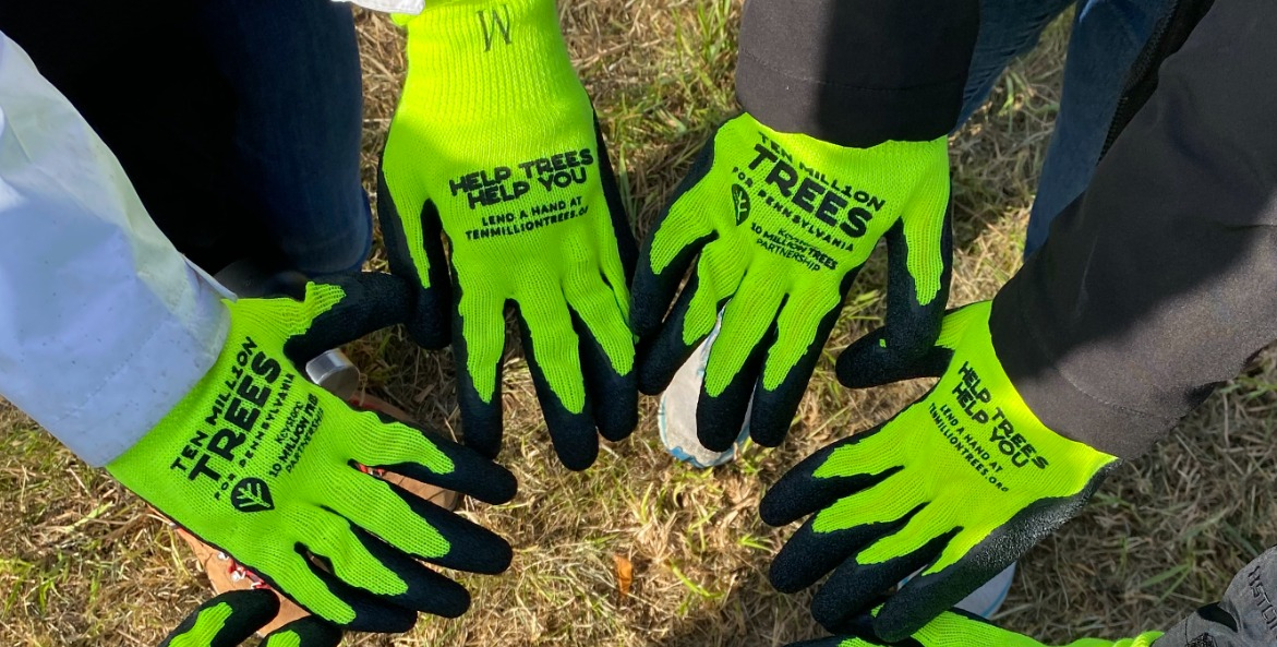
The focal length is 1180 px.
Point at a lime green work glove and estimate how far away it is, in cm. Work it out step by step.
Location: (311, 469)
Edges: (211, 370), (464, 608)
Size in pixels = √((464 − 211)² + (608 − 370)²) = 347 px
True size ≈ 20.4 cm
Depth = focal length × true size ÷ size in pixels = 1180 × 20.4 ÷ 347 = 69.4 cm
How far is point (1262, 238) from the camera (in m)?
0.525
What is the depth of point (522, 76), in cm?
74.6
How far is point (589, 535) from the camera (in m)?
0.973
